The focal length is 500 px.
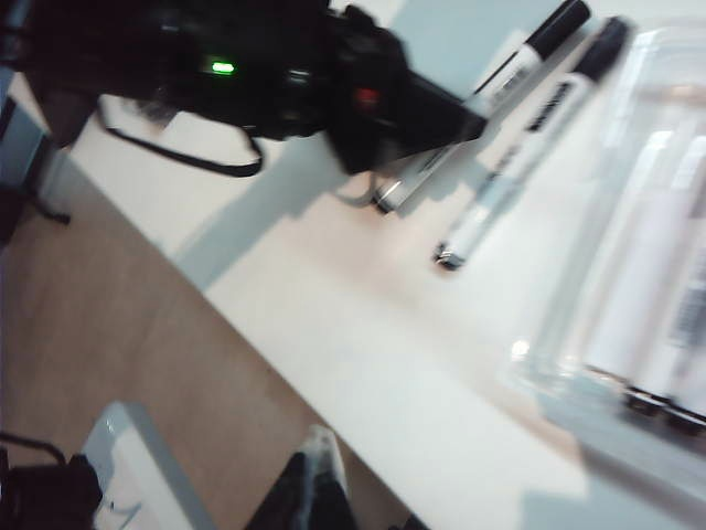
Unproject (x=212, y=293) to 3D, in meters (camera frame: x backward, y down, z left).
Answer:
(-0.402, 0.024, 0.118)

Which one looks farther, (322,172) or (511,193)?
(322,172)

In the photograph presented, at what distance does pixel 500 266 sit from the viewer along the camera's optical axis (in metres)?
0.26

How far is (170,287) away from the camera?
1670 millimetres

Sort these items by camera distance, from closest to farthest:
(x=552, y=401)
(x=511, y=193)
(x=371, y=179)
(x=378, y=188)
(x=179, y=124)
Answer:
(x=552, y=401) → (x=511, y=193) → (x=378, y=188) → (x=371, y=179) → (x=179, y=124)

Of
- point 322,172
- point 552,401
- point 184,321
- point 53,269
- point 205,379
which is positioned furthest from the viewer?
point 53,269

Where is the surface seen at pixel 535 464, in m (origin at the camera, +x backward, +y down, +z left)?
(-0.234, 0.093, -0.082)

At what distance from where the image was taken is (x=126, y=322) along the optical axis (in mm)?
1787

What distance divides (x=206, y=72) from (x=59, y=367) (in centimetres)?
220.8

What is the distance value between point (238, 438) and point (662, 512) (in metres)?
1.28

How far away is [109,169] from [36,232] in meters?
2.27

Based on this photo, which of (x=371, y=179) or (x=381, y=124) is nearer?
(x=381, y=124)

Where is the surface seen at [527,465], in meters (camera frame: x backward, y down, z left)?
(-0.235, 0.094, -0.079)

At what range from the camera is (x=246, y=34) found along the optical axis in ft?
0.64

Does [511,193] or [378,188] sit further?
[378,188]

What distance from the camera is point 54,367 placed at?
2.05 metres

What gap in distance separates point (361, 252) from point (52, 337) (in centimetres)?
222.0

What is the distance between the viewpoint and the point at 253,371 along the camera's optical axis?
1365 mm

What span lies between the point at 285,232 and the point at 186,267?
0.381 ft

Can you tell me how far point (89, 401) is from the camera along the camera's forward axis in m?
1.83

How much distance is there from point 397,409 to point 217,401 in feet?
4.12

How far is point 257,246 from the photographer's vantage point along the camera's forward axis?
1.251ft

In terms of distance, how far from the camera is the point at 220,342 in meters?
1.47
